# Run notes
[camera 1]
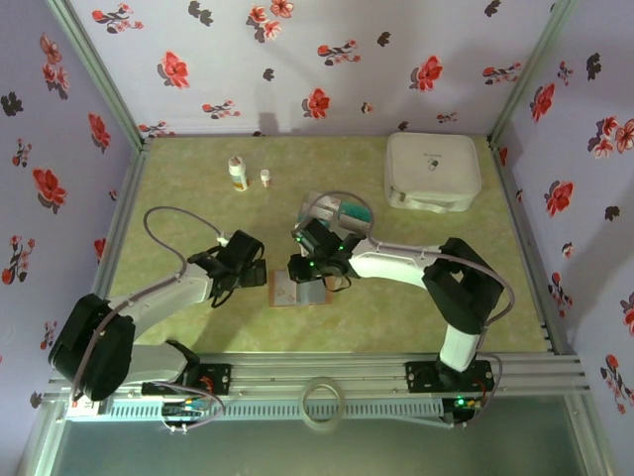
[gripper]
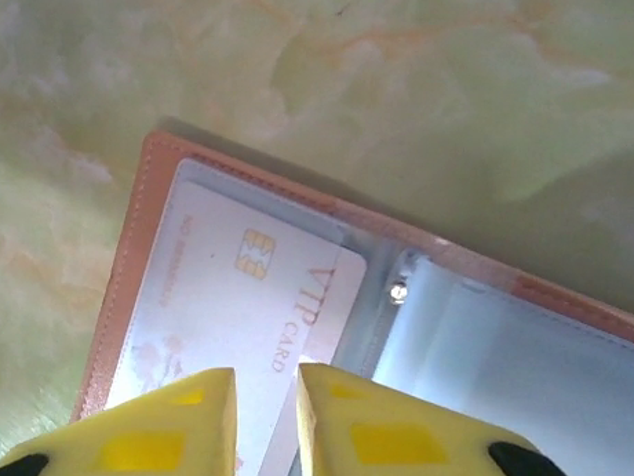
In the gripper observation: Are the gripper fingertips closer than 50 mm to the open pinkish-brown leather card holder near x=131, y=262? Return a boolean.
false

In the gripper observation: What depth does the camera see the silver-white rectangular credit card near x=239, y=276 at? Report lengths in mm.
roughly 148 mm

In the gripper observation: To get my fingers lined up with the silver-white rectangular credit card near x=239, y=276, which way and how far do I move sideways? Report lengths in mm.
left: 6 mm

